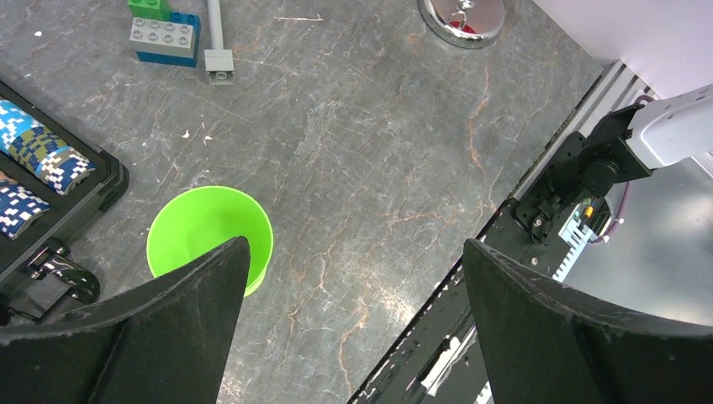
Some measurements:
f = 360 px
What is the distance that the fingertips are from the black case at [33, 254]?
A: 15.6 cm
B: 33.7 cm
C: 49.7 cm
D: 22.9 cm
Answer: B
